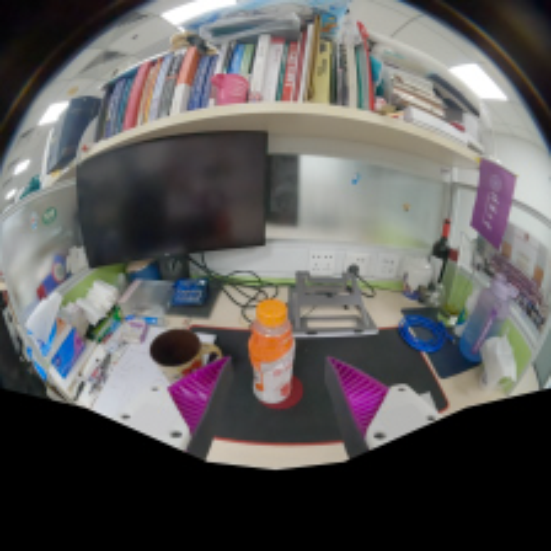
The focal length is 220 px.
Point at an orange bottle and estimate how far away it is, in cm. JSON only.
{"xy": [271, 352], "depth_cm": 25.6}
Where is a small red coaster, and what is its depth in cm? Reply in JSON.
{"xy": [296, 394], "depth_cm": 34.1}
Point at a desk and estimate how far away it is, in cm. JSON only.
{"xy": [370, 316], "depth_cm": 54.5}
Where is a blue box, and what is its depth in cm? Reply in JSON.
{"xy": [190, 293], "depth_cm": 57.7}
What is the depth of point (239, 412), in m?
0.310
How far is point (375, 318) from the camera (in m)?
0.554
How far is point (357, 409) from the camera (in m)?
0.081
